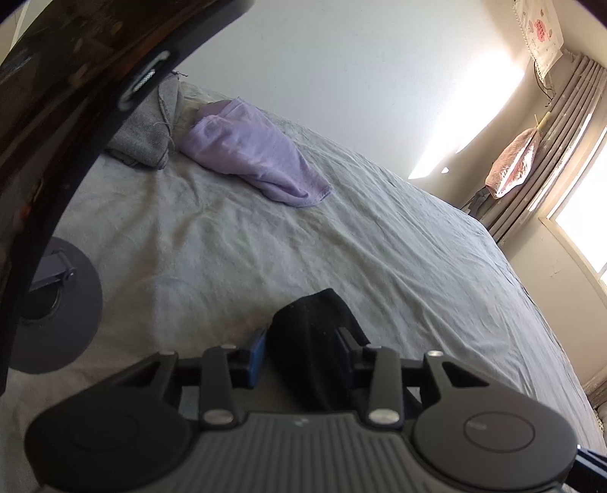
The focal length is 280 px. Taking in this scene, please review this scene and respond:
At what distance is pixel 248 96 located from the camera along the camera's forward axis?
1.030 m

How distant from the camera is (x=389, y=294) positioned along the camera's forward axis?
289 mm

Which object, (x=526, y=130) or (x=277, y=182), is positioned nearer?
(x=277, y=182)

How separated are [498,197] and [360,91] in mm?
1368

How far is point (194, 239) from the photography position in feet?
0.643

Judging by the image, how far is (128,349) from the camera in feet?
0.390

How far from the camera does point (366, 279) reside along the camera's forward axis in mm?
288

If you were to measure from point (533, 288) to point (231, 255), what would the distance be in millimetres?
2451

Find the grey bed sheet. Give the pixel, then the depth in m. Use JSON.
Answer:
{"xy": [342, 234], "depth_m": 0.322}

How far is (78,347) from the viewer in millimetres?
107

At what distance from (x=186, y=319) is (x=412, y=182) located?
78.46 inches

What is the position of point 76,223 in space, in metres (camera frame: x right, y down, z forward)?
(-0.151, -0.030, 0.144)

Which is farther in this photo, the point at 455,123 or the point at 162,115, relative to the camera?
the point at 455,123

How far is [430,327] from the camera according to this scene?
28.2 cm

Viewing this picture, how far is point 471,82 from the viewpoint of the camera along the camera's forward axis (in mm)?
1282

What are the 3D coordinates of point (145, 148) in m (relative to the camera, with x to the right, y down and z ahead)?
(-0.142, -0.109, 0.213)

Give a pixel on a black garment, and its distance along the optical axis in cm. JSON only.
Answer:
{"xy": [311, 325], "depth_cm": 16.6}

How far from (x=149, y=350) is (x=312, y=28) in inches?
50.08

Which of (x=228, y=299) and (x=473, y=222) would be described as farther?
(x=473, y=222)
